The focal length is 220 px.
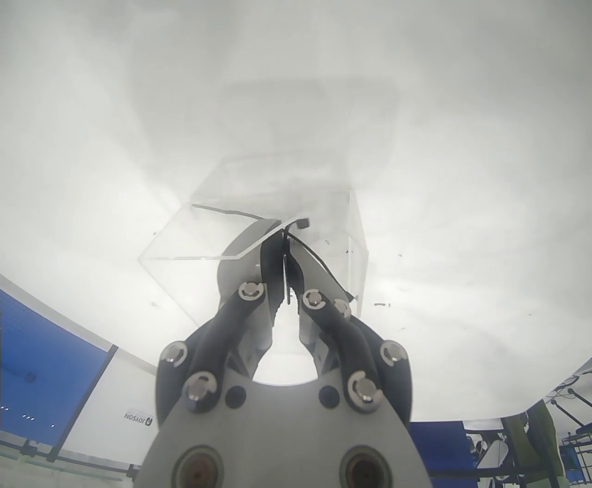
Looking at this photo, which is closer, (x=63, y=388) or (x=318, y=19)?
(x=318, y=19)

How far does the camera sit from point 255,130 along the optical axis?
0.299 ft

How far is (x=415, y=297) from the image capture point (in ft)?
0.51

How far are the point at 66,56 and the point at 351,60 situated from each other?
0.365ft

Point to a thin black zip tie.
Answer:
[285,272]

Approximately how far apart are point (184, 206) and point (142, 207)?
28mm

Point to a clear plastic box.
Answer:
[204, 236]

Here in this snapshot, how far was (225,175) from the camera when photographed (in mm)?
107

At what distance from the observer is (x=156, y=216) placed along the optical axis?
0.13 meters

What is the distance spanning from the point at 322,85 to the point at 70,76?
10.4cm

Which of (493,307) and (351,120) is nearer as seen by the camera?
(351,120)

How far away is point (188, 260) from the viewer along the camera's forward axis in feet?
0.52

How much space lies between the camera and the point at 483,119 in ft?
0.25

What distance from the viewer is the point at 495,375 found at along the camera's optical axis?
0.786 feet

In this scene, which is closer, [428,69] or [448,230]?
[428,69]

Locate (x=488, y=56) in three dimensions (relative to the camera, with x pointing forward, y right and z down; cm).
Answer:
(6.4, 6.6, -6.1)

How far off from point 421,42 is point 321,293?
0.09 metres

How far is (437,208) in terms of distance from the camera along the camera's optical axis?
10.5 cm

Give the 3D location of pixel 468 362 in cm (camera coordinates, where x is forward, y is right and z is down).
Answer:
(22.0, 18.9, 12.4)
